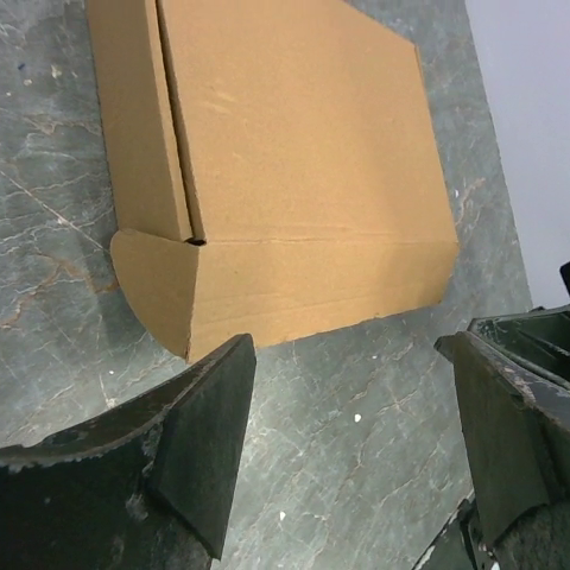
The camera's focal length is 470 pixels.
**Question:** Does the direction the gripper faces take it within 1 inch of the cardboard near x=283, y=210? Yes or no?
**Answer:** no

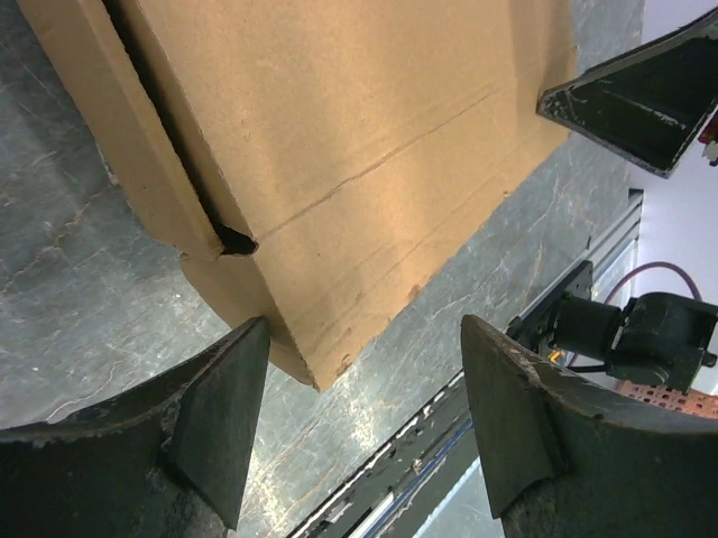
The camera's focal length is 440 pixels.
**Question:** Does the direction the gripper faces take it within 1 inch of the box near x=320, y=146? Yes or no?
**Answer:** no

